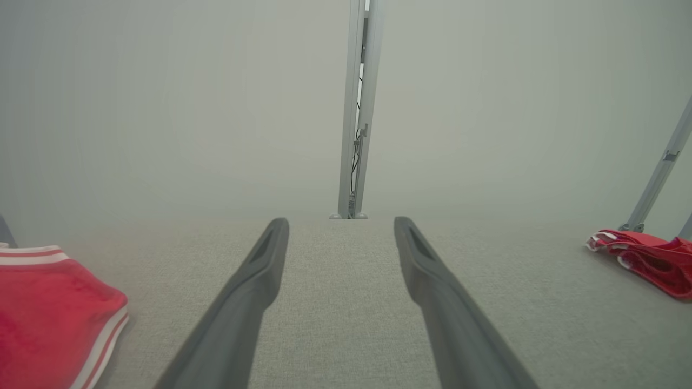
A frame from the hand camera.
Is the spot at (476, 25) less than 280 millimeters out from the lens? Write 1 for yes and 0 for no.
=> 0
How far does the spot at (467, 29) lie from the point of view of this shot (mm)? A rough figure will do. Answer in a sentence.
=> The distance from the camera to the spot at (467, 29) is 638 millimeters.
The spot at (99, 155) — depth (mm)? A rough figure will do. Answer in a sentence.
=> The estimated depth of the spot at (99, 155) from the camera is 652 millimeters.
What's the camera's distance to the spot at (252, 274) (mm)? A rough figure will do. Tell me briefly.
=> The spot at (252, 274) is at a depth of 74 millimeters.
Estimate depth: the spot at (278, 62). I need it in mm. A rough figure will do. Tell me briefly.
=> The spot at (278, 62) sits 623 millimeters from the camera.
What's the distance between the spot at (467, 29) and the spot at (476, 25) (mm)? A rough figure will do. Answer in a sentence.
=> The segment joining the spot at (467, 29) and the spot at (476, 25) has a length of 23 millimeters.
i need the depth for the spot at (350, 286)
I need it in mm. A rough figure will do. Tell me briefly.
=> The depth of the spot at (350, 286) is 304 millimeters.
